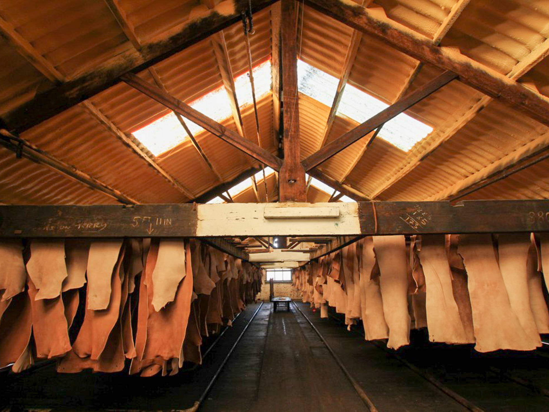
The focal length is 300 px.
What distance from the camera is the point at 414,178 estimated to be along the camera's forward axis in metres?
7.08

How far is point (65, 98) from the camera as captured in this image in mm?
3419

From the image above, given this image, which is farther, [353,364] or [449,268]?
[353,364]

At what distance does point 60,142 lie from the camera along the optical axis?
4.79m

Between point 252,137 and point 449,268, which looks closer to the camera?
point 449,268

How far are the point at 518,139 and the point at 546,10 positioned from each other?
2.25 m

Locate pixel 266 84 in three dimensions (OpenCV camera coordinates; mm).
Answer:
(-172, -2591, 6455)

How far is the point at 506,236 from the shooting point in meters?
2.49

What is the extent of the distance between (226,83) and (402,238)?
14.3 feet

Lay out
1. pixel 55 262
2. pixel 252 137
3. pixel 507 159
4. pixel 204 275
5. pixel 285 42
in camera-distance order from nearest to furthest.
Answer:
pixel 55 262 → pixel 204 275 → pixel 285 42 → pixel 507 159 → pixel 252 137

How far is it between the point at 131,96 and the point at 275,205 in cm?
370

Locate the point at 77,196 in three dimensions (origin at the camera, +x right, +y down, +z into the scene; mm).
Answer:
(-4124, -200, 6432)

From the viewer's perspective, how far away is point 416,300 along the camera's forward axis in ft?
10.4

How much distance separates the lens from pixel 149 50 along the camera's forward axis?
138 inches

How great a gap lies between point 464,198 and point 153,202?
7.87 meters

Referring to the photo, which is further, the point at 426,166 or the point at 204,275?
the point at 426,166

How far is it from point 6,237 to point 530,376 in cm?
656

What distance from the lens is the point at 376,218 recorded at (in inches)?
95.5

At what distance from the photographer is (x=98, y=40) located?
11.4 feet

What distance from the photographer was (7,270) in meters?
2.32

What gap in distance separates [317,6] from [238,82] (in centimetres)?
271

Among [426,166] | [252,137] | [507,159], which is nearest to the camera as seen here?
[507,159]

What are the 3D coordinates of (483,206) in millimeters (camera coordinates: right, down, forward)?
(1657, 2, 2366)
